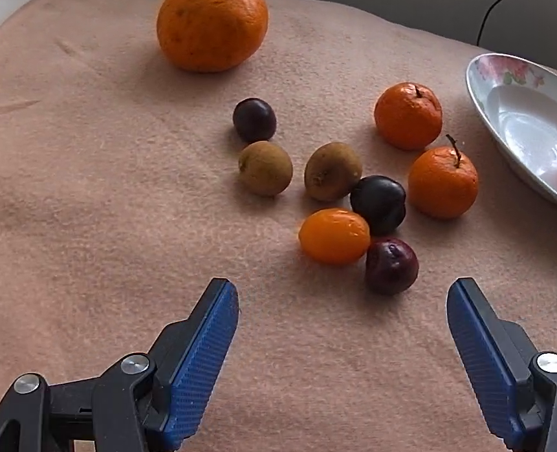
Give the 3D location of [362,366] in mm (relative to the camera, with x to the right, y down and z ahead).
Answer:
(30, 55, 143)

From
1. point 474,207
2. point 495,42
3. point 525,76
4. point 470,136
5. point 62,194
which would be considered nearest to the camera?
point 62,194

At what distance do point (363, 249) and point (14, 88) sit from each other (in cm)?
23.2

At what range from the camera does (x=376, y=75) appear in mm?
267

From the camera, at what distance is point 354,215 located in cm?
16.3

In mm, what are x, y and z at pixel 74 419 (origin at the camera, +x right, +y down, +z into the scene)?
(-45, 42, 71)

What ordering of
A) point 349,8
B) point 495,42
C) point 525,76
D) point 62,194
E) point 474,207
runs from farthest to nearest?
point 495,42 → point 349,8 → point 525,76 → point 474,207 → point 62,194

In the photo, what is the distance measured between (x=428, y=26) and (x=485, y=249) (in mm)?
404

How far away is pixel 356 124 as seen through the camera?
0.758ft

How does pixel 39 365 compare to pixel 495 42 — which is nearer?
pixel 39 365

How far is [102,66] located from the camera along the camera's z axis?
8.99 inches

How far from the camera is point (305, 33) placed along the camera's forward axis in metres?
0.285

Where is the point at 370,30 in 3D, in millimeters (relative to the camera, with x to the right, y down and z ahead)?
(76, -168, 306)

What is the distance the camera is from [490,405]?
2.91 inches

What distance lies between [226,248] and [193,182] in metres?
0.040

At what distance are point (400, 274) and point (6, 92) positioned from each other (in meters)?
0.251

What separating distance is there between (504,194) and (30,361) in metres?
0.259

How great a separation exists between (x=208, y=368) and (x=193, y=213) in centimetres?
9.2

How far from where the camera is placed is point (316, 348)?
0.481 ft

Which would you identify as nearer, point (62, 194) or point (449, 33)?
point (62, 194)

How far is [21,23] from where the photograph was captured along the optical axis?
24.0 cm

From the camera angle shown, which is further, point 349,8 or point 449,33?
point 449,33

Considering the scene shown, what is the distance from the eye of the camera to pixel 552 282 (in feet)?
0.574
